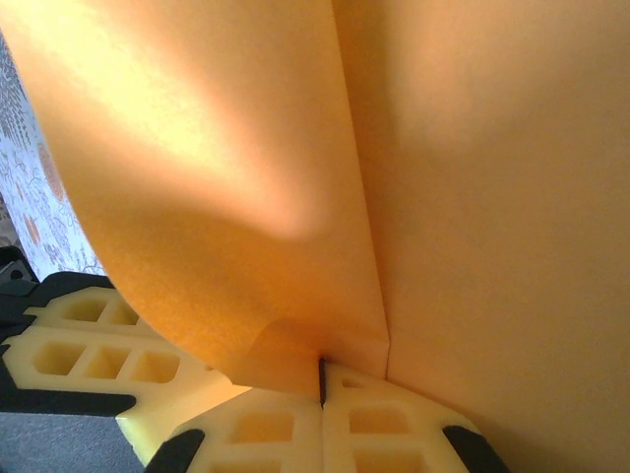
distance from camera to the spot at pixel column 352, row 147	7 centimetres.
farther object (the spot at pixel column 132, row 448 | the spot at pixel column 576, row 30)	The spot at pixel column 132, row 448.
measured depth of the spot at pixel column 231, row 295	7 centimetres.
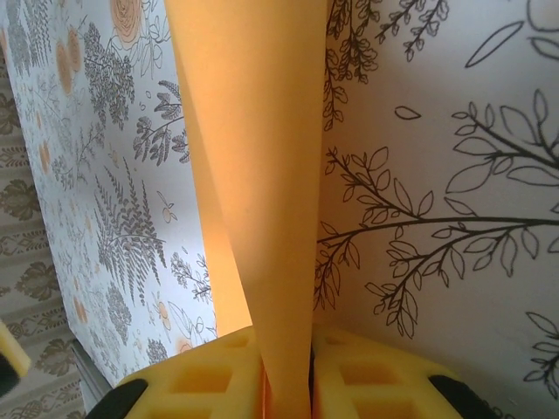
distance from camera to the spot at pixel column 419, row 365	7 centimetres.
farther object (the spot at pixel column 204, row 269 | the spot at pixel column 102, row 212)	The spot at pixel column 102, row 212.
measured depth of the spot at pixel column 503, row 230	6 centimetres.
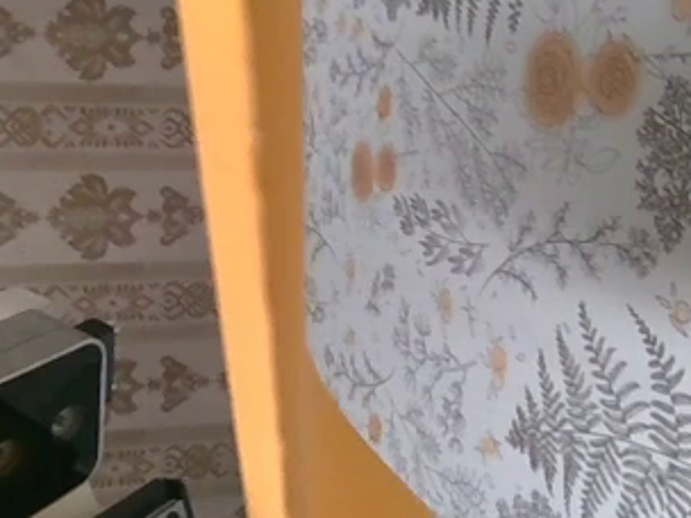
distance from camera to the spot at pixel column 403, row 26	51 centimetres.
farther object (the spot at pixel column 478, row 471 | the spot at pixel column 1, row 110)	The spot at pixel column 1, row 110.
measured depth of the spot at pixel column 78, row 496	24 centimetres.
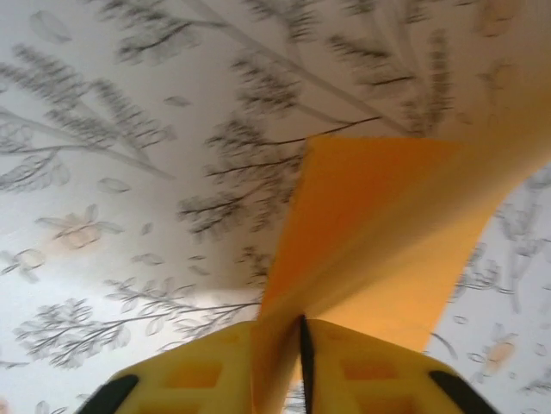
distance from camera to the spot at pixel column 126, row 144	8 centimetres.
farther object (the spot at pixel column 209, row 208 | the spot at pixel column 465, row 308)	The spot at pixel column 465, row 308.
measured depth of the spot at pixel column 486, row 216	12 centimetres.
